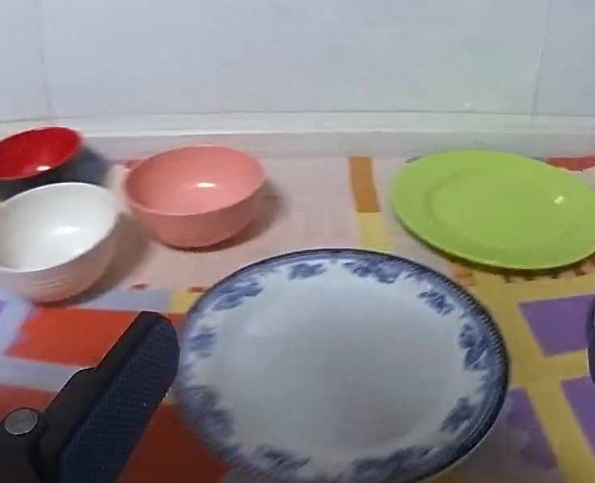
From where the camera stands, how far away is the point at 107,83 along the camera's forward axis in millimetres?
512

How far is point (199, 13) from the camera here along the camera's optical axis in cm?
47.2

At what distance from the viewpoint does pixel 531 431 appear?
0.266m

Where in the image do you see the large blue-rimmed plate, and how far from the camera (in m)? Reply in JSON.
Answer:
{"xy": [340, 372], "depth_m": 0.319}

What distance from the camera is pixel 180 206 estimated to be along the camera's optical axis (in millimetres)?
461

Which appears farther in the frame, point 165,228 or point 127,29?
point 127,29

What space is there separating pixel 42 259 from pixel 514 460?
0.389 meters

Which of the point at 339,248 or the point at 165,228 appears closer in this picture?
the point at 165,228

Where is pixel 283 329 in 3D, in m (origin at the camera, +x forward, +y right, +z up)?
(0.351, -0.011, -0.062)

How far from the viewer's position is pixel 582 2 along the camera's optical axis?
455 millimetres

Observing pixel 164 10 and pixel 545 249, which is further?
pixel 164 10

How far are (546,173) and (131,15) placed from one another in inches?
18.93

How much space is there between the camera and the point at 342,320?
1.171 feet

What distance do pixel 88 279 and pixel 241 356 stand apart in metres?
0.131

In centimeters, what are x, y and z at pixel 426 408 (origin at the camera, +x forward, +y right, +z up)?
(28.3, 7.3, -10.2)

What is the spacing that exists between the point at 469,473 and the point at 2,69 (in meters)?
0.601

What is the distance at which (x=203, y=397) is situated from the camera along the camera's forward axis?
291mm

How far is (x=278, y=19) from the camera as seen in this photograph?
47.8 cm
